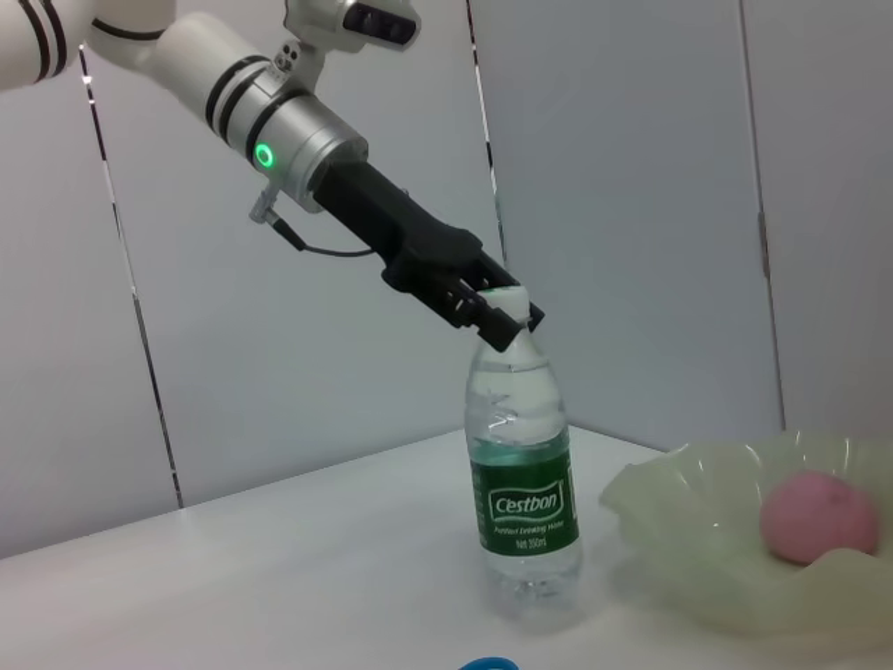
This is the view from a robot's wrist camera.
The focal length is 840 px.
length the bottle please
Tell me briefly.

About 15.4 cm, I think.

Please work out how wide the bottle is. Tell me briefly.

It measures about 5.8 cm.

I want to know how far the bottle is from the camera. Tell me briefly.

About 48.0 cm from the camera.

